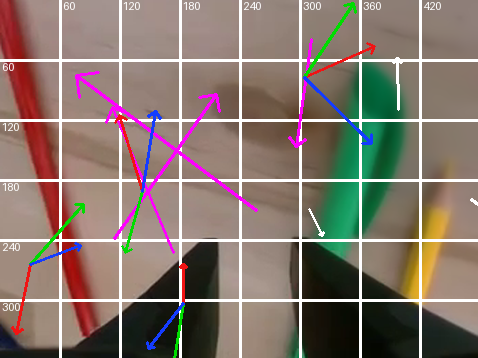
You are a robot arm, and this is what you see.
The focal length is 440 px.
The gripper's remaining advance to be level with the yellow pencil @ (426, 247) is 2.2 centimetres.
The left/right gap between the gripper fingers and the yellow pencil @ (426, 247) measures 5.2 centimetres to the right.
